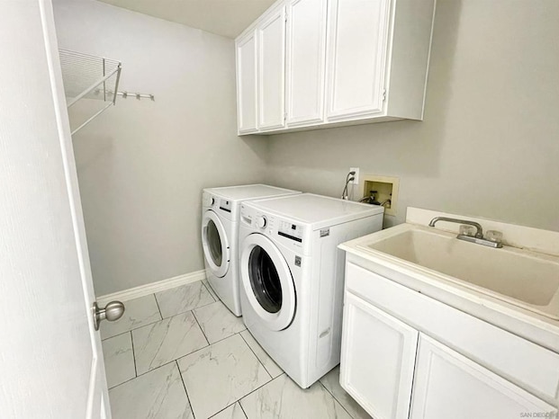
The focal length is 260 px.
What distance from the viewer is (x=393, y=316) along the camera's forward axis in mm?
1023

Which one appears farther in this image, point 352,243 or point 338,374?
point 338,374

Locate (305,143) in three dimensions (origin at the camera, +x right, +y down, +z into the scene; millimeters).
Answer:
(231, -588, 2268)

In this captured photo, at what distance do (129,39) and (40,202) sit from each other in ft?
7.26

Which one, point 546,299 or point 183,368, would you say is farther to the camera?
point 183,368

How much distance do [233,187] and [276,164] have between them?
21.1 inches

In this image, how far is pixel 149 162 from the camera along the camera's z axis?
2160 mm

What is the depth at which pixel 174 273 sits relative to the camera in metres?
2.44

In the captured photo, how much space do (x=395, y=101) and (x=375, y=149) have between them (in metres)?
0.44

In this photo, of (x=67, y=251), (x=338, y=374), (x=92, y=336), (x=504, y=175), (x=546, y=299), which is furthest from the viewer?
(x=338, y=374)

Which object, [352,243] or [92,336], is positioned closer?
[92,336]

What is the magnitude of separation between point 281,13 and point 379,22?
849mm

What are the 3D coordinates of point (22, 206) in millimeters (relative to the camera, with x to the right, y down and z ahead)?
(-300, -4, 296)

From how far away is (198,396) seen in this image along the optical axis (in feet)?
4.49

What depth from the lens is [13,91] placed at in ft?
0.98

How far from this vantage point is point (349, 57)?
4.56 feet

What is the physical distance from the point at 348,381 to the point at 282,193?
1341mm

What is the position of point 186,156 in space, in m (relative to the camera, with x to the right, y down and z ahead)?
(-0.85, -0.49, 2.32)

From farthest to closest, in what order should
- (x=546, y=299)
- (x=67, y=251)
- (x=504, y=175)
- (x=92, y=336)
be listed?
(x=504, y=175) > (x=546, y=299) > (x=92, y=336) > (x=67, y=251)

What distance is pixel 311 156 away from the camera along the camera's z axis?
2.23 m

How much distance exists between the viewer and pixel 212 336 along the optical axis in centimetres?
181

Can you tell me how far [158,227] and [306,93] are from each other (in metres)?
1.69

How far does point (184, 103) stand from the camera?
2.24 meters
